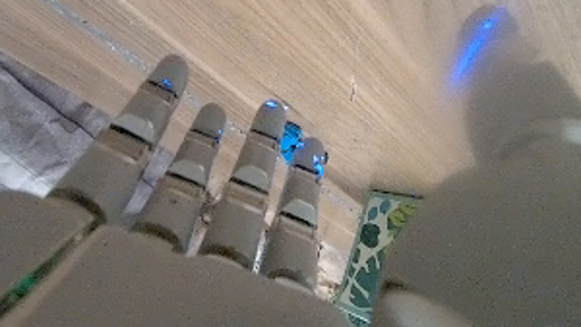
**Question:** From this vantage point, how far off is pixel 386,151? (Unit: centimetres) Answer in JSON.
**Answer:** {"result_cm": 39.6}

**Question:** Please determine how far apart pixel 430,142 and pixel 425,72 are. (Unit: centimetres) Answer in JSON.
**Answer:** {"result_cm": 9.3}

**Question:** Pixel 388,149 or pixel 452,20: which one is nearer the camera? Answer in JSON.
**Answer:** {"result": "pixel 452,20"}

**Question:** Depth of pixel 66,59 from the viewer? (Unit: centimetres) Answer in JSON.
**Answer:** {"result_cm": 46.7}

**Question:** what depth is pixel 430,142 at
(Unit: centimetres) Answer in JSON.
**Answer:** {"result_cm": 34.7}

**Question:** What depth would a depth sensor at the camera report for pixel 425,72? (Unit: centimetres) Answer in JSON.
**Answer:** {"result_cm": 26.6}

